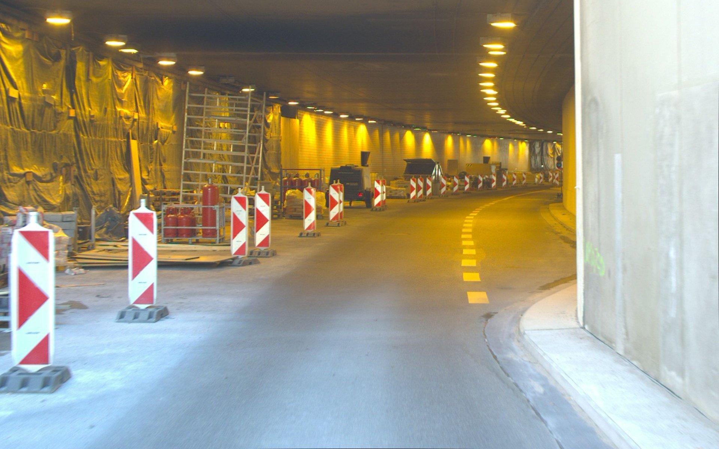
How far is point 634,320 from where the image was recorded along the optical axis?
33.9ft

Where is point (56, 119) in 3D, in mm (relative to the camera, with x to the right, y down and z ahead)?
(-5914, -1964, 25250)

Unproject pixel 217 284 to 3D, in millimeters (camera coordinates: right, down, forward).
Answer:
(-1996, 911, 18341)

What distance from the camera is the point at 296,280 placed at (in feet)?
62.4

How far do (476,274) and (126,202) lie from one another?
1224cm

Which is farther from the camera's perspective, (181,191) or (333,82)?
(333,82)

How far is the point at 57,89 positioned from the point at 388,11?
6.98 m

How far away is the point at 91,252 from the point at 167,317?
34.3ft

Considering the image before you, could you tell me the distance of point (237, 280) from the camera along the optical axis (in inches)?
748

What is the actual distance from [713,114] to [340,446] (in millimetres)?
2978

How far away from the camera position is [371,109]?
63381mm

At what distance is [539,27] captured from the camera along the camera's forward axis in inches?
934

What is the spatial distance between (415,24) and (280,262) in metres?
5.79

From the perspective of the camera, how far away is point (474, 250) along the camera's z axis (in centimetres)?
2609

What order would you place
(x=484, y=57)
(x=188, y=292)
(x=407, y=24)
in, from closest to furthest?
(x=188, y=292)
(x=407, y=24)
(x=484, y=57)

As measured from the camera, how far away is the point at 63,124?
25759 millimetres

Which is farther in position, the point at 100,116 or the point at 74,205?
the point at 100,116

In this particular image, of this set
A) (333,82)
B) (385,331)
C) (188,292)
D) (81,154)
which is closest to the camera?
(385,331)

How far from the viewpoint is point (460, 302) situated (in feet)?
53.1

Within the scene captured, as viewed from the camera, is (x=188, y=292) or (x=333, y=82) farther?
(x=333, y=82)

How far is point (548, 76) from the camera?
3849 cm

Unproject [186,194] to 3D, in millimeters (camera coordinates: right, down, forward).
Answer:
(-4400, -655, 33067)

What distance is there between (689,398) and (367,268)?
42.4ft
